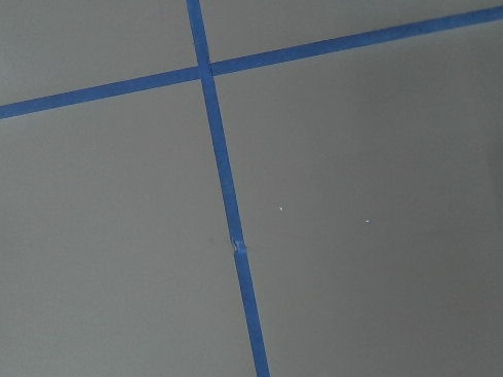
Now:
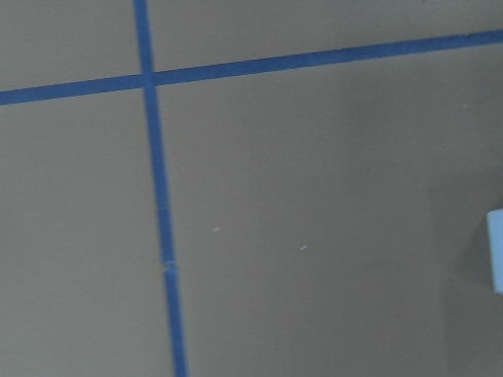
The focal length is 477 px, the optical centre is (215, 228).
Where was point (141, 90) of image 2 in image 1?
[199, 82]
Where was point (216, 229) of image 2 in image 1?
[279, 209]
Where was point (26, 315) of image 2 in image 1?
[103, 302]
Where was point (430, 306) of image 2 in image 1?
[495, 272]
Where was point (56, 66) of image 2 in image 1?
[119, 64]
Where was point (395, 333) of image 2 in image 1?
[462, 300]
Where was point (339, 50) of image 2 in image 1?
[389, 28]
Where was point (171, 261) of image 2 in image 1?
[240, 241]
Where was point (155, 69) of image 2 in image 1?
[211, 60]
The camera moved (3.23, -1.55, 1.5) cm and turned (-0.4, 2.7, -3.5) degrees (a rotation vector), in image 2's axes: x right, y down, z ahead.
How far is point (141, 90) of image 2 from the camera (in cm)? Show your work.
Match in image 1: (199, 82)
Lens distortion: small
Without the rotation = (199, 82) rotated by (0.4, -2.7, 3.5) degrees = (185, 77)
Shift in x = 185 - 141 = 44 px
Pixels from centre = 185 - 215 = -30 px
Depth = (focal length * move right - pixels from centre * move ahead) / shift = (477 * 3.23 - (-30) * 1.5) / 44 = (1540.71 - (-45)) / 44 = 1585.71 / 44 = 36.0 cm
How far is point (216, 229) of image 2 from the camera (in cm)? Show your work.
Match in image 1: (279, 209)
Lens distortion: small
Without the rotation = (279, 209) rotated by (0.4, -2.7, 3.5) degrees = (257, 209)
Shift in x = 257 - 216 = 41 px
Pixels from centre = 257 - 215 = 42 px
Depth = (focal length * move right - pixels from centre * move ahead) / shift = (477 * 3.23 - 42 * 1.5) / 41 = (1540.71 - 63) / 41 = 1477.71 / 41 = 36.0 cm
